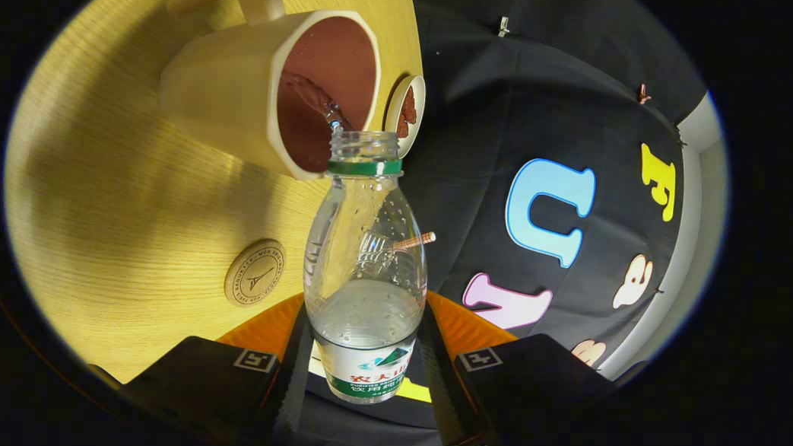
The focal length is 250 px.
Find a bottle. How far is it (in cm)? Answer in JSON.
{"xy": [365, 268], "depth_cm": 9.4}
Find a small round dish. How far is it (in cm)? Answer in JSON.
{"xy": [412, 81], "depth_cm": 48.8}
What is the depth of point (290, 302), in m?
0.121
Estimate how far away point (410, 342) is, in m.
0.103
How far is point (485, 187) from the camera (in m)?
0.610
